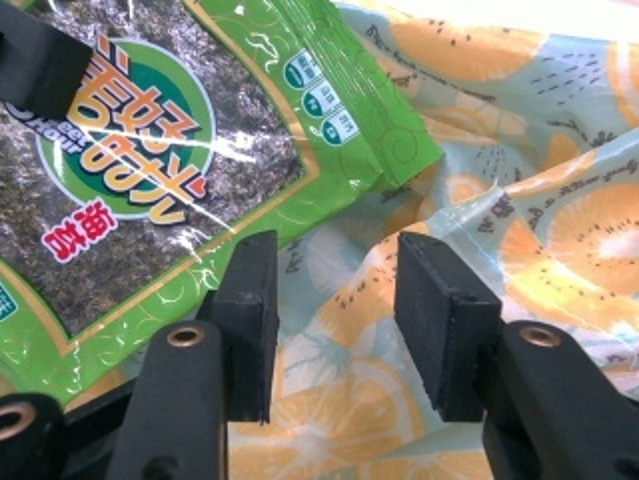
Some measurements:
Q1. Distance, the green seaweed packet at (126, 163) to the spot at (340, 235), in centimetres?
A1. Roughly 8.6 centimetres in a straight line.

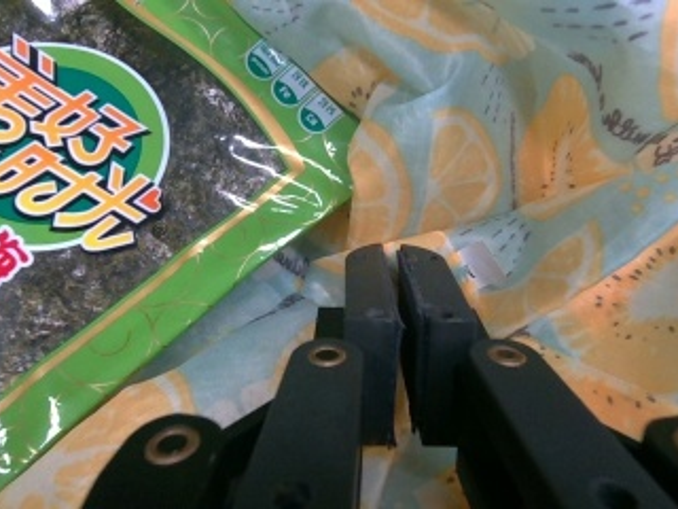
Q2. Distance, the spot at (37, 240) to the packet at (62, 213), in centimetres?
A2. Roughly 0.7 centimetres in a straight line.

